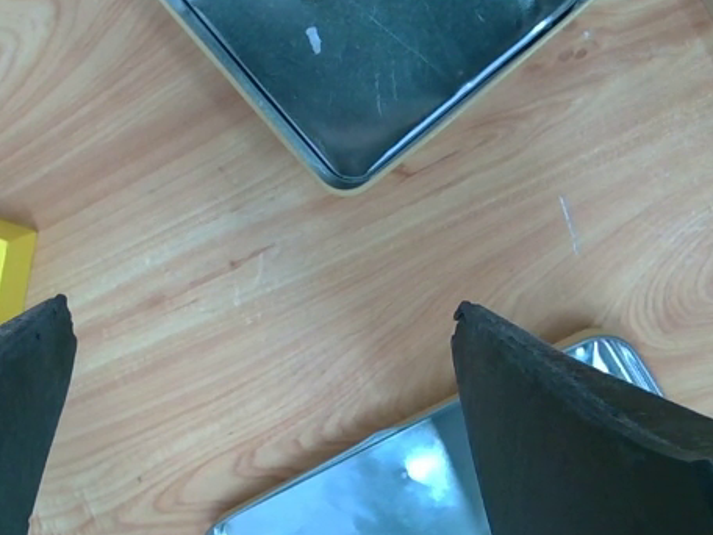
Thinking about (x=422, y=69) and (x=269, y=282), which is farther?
(x=269, y=282)

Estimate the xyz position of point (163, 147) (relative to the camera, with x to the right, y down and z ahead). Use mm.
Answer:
(-78, -48, 263)

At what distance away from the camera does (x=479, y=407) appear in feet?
0.447

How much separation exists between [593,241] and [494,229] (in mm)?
36

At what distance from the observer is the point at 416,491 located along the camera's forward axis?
0.947 ft

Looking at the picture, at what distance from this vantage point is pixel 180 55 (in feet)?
0.837

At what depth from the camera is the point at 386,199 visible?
265 millimetres

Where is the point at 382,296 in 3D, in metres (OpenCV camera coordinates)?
(0.009, 0.011, 0.274)

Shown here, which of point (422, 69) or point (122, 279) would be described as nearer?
point (422, 69)

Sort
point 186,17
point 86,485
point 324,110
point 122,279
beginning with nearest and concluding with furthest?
point 186,17
point 324,110
point 122,279
point 86,485

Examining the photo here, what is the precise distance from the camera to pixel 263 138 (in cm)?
26.1

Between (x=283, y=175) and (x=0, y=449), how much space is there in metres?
0.177

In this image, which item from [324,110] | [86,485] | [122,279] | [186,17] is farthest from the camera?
[86,485]

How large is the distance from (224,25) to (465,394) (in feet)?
0.567

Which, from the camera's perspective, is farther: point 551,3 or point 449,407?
point 449,407

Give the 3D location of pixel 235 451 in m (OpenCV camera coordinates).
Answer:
(-0.053, 0.079, 0.292)

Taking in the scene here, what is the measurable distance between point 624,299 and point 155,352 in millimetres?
188

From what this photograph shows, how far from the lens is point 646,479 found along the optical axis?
8.1cm

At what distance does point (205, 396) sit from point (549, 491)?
205 mm

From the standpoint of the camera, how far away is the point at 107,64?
0.842ft

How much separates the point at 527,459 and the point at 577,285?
6.62 inches

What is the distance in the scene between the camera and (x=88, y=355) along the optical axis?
285 mm

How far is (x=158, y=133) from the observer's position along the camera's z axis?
262 mm
